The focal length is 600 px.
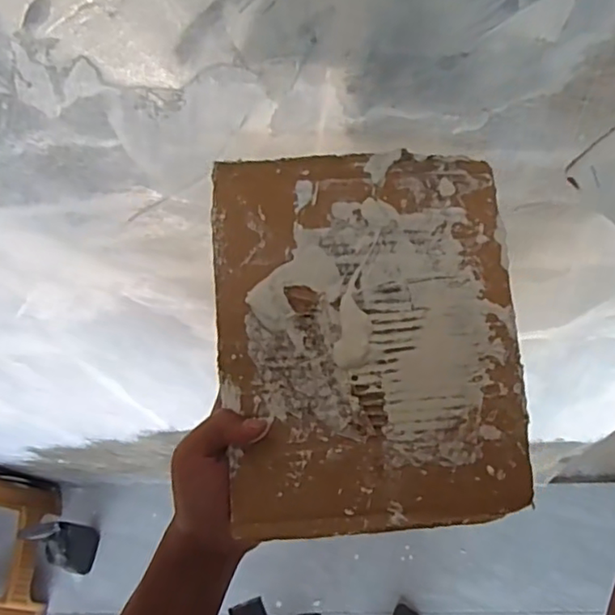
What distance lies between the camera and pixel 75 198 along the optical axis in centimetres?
51.8

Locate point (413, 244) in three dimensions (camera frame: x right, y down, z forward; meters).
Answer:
(0.072, -0.040, 0.393)

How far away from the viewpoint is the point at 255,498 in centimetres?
36.8

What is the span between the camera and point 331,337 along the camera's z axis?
37.7 cm

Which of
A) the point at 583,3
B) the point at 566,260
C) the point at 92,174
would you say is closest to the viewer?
the point at 583,3

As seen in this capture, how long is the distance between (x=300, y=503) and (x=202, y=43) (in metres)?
0.287

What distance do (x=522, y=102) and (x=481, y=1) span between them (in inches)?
3.14

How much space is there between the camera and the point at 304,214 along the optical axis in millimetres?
400

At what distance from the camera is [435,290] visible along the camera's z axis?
0.385 m

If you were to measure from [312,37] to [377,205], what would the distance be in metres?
0.106

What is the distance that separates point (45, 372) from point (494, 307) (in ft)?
2.372

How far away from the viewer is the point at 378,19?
0.359 m

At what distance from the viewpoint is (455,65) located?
1.254 feet

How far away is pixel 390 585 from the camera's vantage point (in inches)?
53.27

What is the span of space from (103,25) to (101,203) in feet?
0.569

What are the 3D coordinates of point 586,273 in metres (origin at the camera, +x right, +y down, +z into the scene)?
(0.275, -0.032, 0.570)

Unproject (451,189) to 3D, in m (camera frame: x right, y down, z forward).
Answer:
(0.099, -0.078, 0.404)

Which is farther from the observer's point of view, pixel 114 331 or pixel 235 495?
pixel 114 331

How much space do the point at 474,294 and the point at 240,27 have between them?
21.4 cm

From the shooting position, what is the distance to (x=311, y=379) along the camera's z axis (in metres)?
0.375

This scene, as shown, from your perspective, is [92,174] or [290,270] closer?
[290,270]

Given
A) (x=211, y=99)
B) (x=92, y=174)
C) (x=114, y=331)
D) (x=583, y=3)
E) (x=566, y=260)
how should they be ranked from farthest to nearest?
(x=114, y=331) → (x=566, y=260) → (x=92, y=174) → (x=211, y=99) → (x=583, y=3)

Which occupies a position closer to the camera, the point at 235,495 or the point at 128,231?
the point at 235,495
